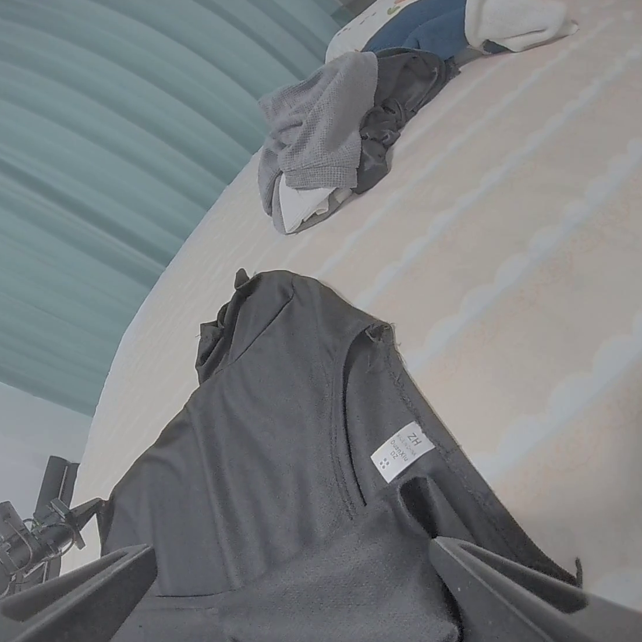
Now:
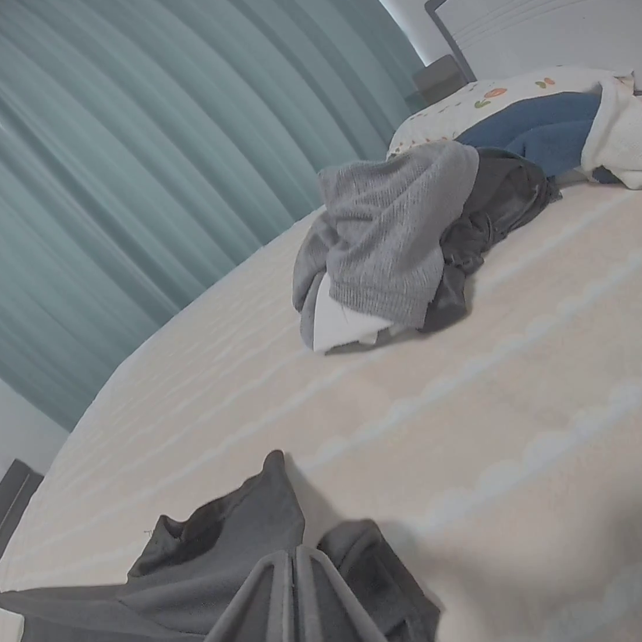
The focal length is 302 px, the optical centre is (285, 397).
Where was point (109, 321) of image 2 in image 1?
[102, 298]
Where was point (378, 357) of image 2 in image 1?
[333, 219]
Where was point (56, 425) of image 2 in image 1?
[80, 414]
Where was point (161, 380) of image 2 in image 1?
[169, 318]
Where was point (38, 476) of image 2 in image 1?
[76, 461]
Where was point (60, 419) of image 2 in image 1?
[81, 408]
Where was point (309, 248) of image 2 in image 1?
[265, 160]
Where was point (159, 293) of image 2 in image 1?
[146, 260]
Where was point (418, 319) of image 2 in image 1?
[350, 181]
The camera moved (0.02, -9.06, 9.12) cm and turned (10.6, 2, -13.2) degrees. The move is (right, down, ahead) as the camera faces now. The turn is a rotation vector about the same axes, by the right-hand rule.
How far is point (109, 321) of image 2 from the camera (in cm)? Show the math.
Same point in image 1: (102, 298)
Lens distortion: too large to triangulate
Depth by eye ≈ 155.9 cm
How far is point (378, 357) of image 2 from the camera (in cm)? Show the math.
Same point in image 1: (333, 219)
Lens distortion: too large to triangulate
Depth by eye ≈ 25.1 cm
